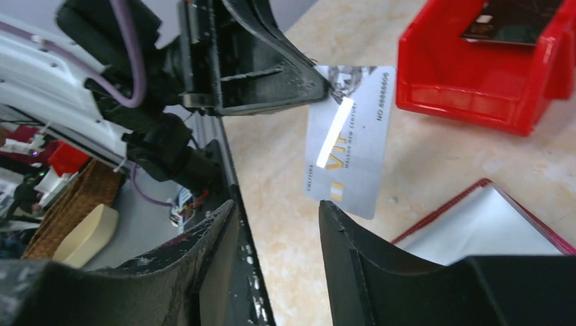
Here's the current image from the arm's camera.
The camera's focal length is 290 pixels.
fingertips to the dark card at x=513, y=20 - 289 millimeters.
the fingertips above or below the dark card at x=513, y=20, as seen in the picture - Below.
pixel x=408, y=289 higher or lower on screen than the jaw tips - Lower.
